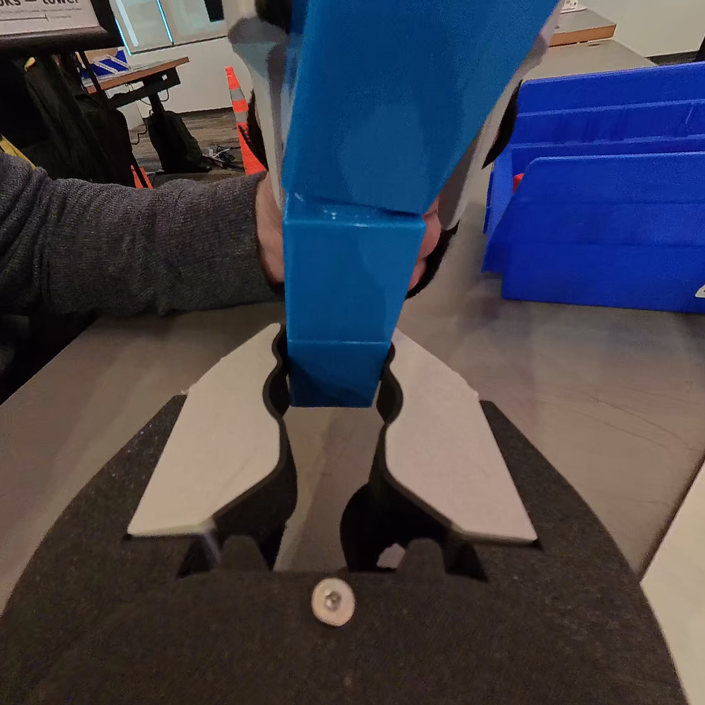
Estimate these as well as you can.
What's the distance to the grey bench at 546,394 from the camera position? The camera is 8.5in from the grey bench at 546,394.
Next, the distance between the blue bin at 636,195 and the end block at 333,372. Best guess: 8.0in.
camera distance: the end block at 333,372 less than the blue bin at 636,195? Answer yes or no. yes
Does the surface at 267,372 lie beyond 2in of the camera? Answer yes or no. yes
